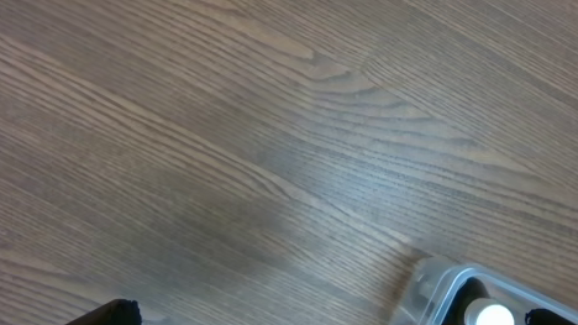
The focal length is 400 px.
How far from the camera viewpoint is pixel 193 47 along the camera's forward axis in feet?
1.26

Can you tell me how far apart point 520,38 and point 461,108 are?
98mm

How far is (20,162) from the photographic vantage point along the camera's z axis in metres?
0.38

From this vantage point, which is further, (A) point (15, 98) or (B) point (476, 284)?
(A) point (15, 98)

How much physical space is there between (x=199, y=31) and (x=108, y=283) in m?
0.24

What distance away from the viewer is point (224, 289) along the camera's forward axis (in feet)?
1.23

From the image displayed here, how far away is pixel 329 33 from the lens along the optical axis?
0.39 metres

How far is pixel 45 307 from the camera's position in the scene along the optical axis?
0.37m

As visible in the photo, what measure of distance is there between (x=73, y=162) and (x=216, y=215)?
0.439ft

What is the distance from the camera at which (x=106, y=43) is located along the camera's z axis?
382 millimetres

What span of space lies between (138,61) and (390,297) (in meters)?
0.32

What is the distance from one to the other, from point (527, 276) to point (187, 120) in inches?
14.69

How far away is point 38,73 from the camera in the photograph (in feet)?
1.24

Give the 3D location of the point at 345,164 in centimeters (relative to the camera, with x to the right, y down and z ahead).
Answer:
(5.5, 0.3, 38.4)

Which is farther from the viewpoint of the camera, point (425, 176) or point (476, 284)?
point (425, 176)

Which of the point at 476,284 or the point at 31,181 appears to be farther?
the point at 31,181

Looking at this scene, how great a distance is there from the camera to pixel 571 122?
394 millimetres

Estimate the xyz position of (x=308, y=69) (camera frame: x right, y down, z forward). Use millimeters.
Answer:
(19, -88, 387)

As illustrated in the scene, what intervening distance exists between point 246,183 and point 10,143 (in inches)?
8.13

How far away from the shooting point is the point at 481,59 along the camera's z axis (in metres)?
0.39

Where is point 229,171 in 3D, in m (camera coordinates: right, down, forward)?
(-0.054, 0.008, 0.380)
